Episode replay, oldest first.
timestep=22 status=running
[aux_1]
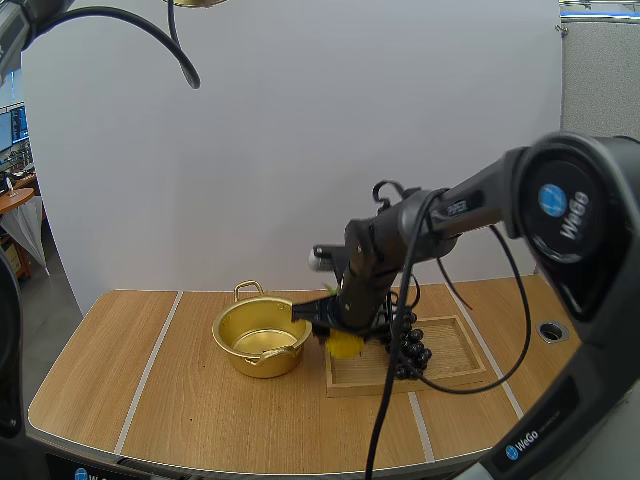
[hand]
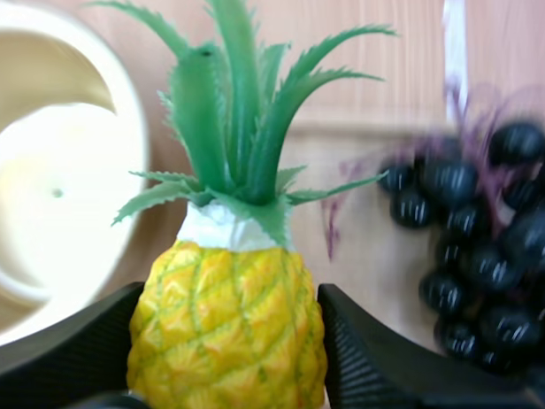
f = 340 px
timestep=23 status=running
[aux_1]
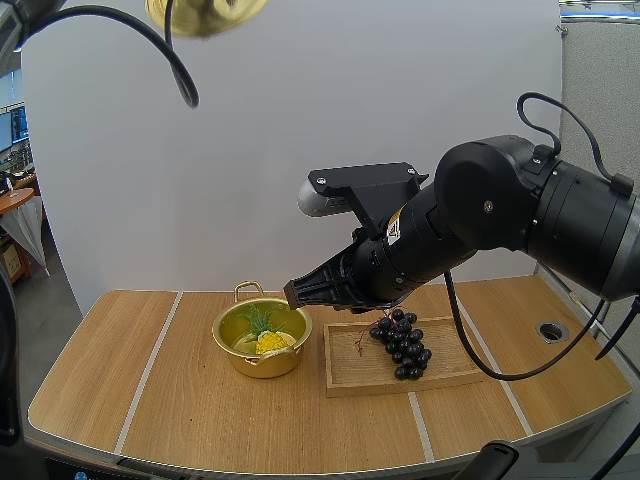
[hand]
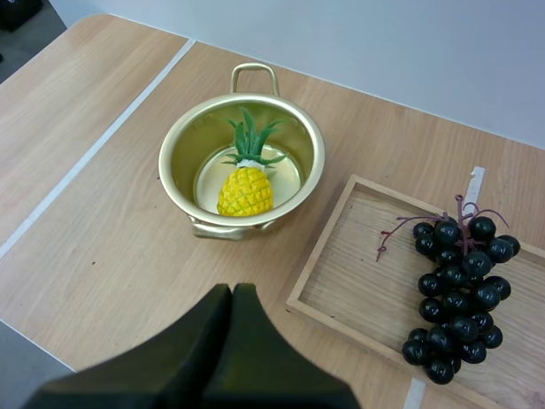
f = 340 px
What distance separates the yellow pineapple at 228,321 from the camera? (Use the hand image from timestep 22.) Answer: 8.3 centimeters
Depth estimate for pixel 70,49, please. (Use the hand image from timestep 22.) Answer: 15.8 centimeters
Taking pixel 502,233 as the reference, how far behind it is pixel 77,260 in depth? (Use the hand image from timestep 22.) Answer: 7.8 centimeters
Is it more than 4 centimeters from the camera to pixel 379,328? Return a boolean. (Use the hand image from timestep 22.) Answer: True
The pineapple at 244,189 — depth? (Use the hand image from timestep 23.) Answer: 33.2 centimeters
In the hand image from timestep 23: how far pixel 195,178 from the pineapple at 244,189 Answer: 9.4 centimeters
